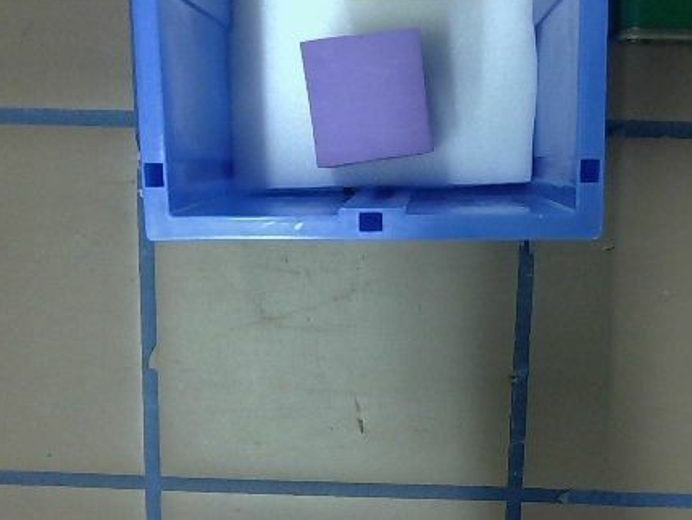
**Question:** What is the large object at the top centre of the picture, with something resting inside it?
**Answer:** A blue bin

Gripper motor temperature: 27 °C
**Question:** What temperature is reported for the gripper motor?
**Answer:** 27 °C

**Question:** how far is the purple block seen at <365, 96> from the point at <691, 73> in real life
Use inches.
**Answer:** approx 8.1 in

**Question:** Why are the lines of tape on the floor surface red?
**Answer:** The lines of tape are blue, not red.

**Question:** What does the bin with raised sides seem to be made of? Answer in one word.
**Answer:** Plastic

